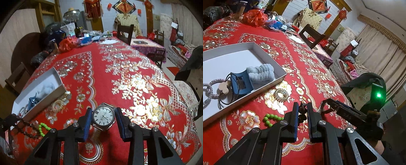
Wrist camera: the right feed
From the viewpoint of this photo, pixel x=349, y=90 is 120 cm away.
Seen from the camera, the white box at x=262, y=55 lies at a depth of 31 cm.
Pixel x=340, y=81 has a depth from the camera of 268 cm.
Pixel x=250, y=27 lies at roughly 48 cm from the camera.
